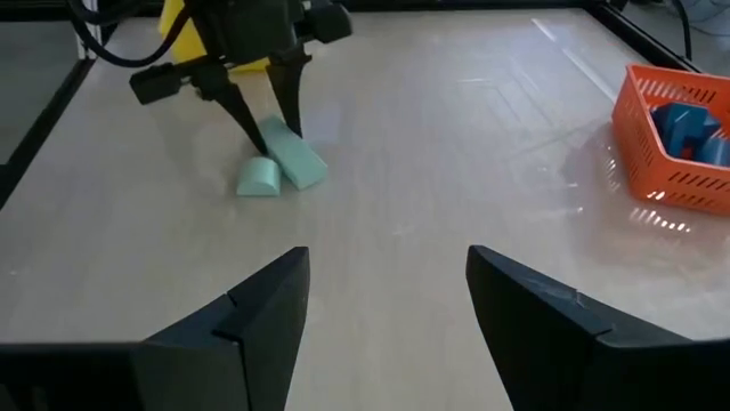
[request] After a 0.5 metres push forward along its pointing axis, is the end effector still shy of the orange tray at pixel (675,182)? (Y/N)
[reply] N.
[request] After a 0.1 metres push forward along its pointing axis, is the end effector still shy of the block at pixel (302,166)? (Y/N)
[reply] Y.
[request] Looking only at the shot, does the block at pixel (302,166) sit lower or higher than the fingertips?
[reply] Higher.
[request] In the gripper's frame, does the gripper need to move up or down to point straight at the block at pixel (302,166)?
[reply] Down.
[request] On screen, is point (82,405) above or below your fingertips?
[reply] Below.
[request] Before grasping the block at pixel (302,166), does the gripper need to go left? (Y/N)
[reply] Y.
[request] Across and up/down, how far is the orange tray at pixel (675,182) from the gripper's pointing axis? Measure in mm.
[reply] Right by 244 millimetres, down by 34 millimetres.
